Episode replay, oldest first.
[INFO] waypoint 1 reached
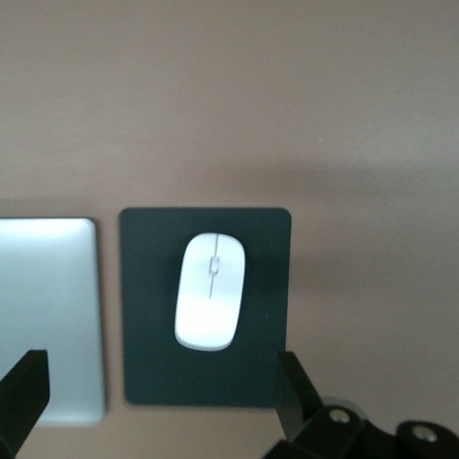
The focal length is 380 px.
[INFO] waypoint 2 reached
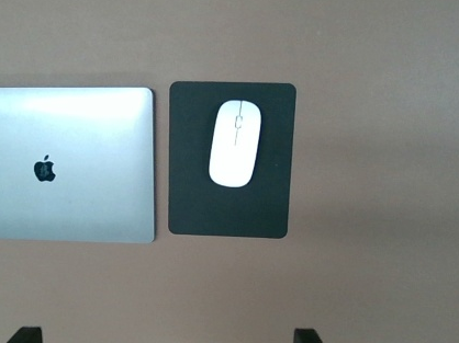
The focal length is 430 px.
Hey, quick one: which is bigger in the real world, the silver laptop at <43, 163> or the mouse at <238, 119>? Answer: silver laptop
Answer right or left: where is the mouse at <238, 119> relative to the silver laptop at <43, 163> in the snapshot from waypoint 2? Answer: right
